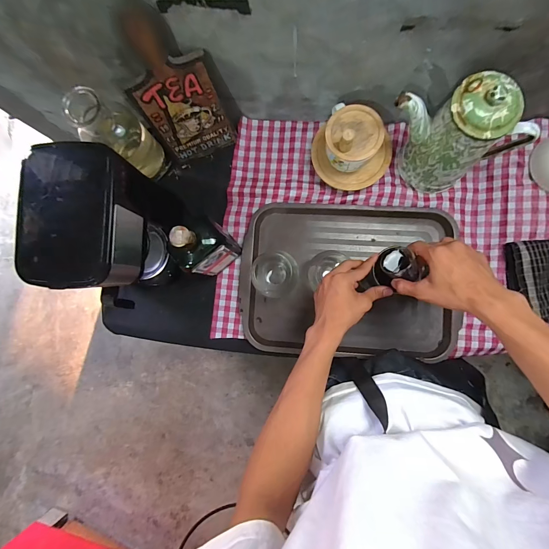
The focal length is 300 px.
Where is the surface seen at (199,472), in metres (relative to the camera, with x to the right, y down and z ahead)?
(-0.315, 0.827, 1.249)

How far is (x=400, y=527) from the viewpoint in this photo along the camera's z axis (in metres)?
0.227

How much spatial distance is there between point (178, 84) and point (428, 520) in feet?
2.070

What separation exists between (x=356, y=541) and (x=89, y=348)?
1.418 metres

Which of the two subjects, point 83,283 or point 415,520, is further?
point 83,283

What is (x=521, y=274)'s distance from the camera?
54.5 centimetres

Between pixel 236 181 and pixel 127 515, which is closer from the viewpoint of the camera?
pixel 236 181

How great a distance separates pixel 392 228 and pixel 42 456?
63.09 inches

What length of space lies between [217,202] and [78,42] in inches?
13.59

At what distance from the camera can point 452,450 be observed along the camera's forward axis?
0.306m

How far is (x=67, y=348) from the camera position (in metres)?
1.319

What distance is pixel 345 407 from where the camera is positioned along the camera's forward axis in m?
0.392

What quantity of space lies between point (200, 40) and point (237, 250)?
13.48 inches

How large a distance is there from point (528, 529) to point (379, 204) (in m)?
0.510

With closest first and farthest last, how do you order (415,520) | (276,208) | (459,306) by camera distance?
(415,520) → (459,306) → (276,208)

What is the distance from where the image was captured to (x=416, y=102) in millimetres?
444

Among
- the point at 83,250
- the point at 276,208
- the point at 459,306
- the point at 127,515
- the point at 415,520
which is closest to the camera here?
the point at 415,520

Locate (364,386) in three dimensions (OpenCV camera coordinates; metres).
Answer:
(0.122, 0.153, 0.406)

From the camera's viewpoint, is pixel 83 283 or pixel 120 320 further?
pixel 120 320

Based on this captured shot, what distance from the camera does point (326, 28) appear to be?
413 millimetres

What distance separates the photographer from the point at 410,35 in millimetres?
414

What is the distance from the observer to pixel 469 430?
332mm

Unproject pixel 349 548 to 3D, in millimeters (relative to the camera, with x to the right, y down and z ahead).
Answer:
(53, 192, 210)
